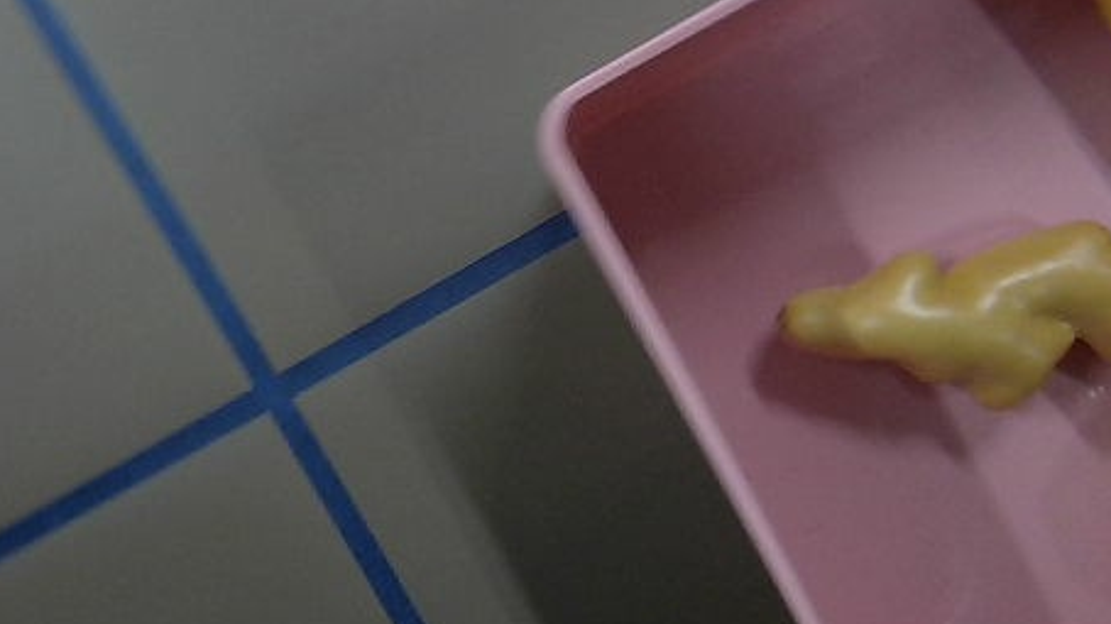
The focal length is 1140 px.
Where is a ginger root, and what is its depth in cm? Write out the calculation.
Pixel: (992, 309)
Edge pixels: (983, 250), (992, 407)
Size in the image = √((992 − 983)² + (407 − 250)²) = 157 px
True size ≈ 4.8 cm
Depth = focal length × true size ÷ size in the image = 1140 × 4.8 ÷ 157 = 34.9 cm
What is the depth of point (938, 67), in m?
0.365
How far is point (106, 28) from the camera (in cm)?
39.2
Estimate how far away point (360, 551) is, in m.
0.397
